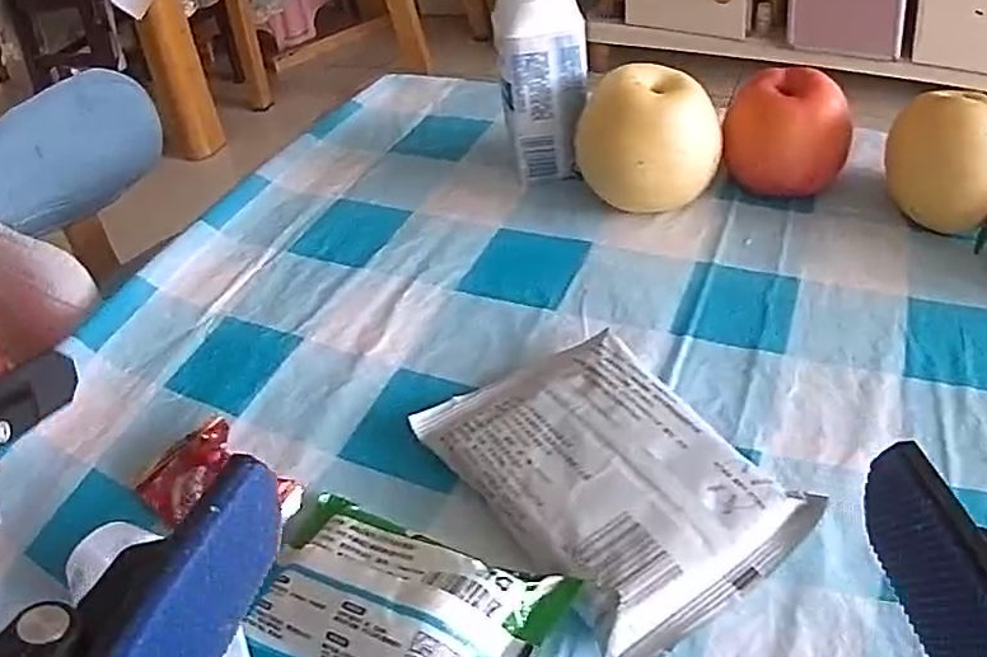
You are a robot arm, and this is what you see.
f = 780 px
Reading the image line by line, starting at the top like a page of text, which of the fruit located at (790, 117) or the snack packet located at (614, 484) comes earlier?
the fruit
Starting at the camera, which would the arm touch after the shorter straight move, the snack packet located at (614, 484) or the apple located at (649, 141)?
the snack packet
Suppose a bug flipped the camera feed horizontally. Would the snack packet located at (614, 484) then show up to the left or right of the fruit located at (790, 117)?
right
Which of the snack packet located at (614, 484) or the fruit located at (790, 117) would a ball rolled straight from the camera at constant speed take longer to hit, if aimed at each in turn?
the fruit
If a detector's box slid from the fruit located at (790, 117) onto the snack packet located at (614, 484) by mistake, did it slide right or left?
left
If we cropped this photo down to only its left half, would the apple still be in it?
no
